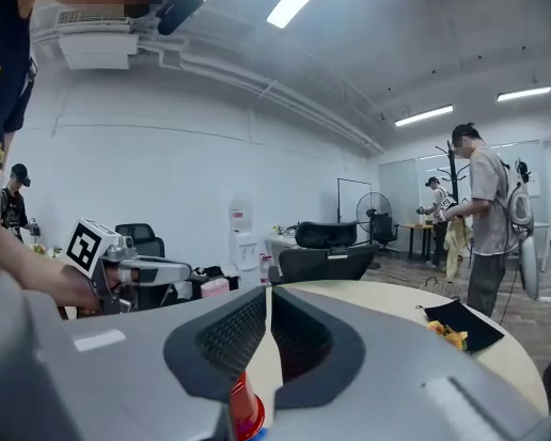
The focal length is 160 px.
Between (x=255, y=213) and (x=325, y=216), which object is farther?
(x=325, y=216)

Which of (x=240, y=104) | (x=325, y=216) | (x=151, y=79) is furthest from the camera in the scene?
(x=325, y=216)

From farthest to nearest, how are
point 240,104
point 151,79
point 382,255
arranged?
1. point 382,255
2. point 240,104
3. point 151,79

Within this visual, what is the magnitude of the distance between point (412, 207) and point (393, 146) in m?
1.732

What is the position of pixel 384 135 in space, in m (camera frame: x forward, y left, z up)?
(3.710, -3.146, 2.379)

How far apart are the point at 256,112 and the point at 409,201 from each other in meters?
4.103

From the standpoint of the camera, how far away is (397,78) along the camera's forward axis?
208.9cm

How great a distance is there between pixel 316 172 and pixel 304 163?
328mm

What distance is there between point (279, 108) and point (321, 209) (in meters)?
2.032

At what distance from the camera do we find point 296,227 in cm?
225.8

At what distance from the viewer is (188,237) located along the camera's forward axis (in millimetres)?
1748

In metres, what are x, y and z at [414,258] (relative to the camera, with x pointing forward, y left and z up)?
(2.919, -3.087, -0.905)

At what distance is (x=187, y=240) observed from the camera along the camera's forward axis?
1.741m

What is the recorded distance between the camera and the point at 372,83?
7.911 ft

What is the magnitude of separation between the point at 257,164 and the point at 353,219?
7.206 ft

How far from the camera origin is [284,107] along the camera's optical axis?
2.524m

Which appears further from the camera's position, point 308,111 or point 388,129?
point 388,129

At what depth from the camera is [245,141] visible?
2.129 metres

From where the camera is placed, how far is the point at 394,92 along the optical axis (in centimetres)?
245.4

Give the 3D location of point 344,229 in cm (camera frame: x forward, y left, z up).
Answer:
(77.4, -34.5, -4.6)

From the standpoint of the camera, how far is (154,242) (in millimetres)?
1215

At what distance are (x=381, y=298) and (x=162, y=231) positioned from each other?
198.8cm

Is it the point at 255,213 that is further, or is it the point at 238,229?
the point at 255,213
